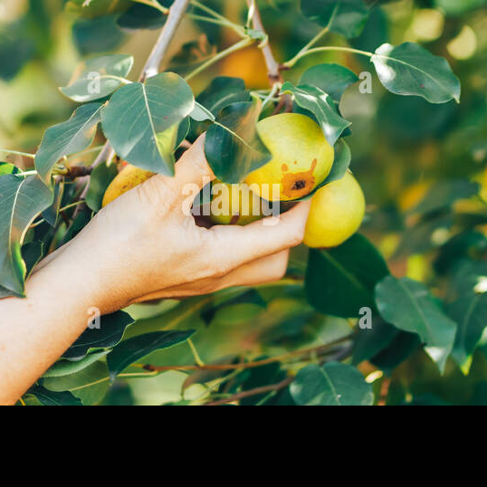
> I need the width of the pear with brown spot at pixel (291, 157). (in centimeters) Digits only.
5.7
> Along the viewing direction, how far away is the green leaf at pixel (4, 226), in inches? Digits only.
23.3
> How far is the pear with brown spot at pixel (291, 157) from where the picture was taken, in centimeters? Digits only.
61.8
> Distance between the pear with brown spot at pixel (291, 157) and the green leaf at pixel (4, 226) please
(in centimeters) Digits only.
18.3
